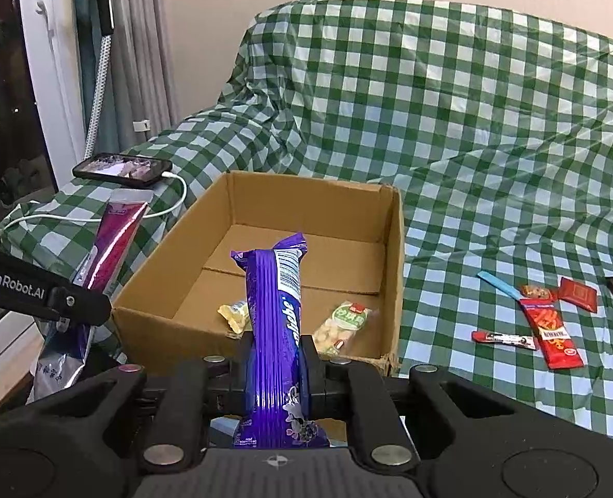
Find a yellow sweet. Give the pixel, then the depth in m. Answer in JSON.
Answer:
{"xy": [234, 314], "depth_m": 0.458}

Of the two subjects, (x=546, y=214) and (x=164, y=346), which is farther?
(x=546, y=214)

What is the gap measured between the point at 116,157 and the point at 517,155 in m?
0.74

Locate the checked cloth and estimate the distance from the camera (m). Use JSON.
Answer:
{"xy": [515, 139], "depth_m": 0.690}

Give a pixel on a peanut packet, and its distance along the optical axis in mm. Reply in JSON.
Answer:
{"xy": [343, 327], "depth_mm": 431}

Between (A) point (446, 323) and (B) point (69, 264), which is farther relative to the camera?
(A) point (446, 323)

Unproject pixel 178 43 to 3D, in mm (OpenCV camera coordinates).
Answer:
(-400, -664, 1069)

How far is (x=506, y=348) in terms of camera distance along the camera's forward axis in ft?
1.52

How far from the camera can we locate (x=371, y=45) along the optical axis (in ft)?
2.46

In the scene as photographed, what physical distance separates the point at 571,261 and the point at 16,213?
0.91 meters

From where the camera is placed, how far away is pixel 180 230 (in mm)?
486

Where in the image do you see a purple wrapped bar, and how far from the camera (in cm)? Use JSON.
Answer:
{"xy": [275, 309], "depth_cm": 13.9}

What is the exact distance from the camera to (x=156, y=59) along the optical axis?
1.04 metres

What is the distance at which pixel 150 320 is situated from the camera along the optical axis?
0.34 m

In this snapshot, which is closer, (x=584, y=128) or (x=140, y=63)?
(x=584, y=128)

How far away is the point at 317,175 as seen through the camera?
0.85 m

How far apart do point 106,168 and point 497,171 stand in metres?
0.71

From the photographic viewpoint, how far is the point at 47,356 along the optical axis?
0.18m

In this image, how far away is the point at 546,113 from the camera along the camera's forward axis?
66.2 cm

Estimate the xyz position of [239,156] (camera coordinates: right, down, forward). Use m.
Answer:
(-0.127, -0.177, 0.716)
